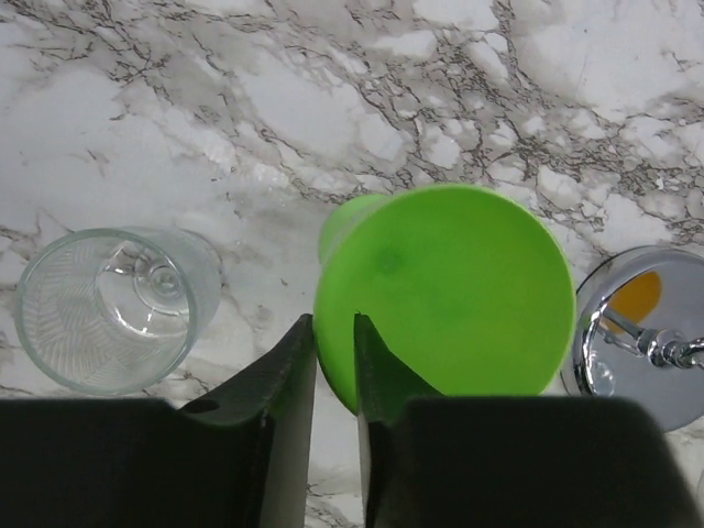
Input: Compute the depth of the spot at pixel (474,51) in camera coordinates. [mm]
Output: 287 millimetres
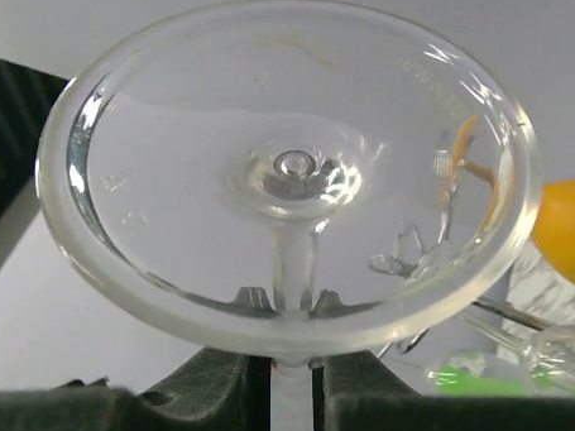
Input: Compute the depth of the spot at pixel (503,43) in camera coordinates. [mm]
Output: 684 millimetres
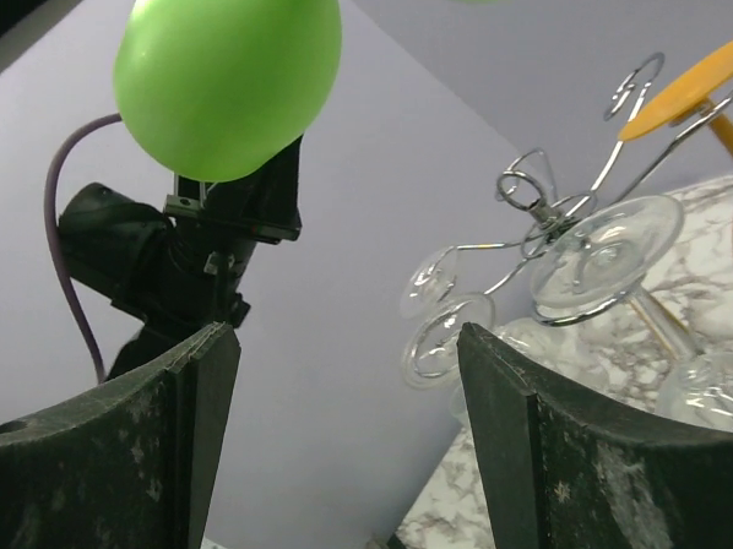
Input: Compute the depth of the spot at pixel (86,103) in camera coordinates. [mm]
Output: 733 millimetres
